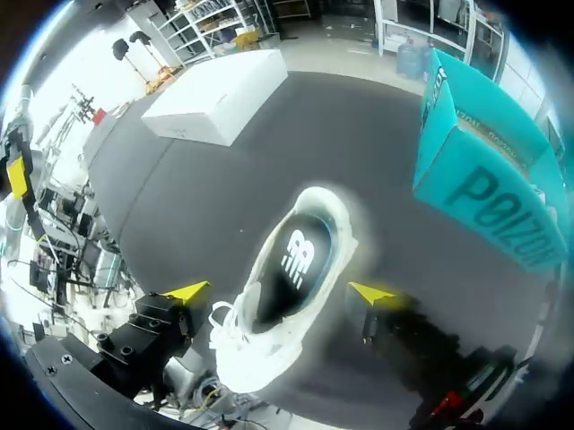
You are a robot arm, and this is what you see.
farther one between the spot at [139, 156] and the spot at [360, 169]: The spot at [139, 156]
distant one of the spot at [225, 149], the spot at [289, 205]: The spot at [225, 149]
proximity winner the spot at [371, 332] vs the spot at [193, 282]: The spot at [371, 332]
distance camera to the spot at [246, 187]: 32.7 centimetres
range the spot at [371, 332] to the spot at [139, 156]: 76.6 centimetres
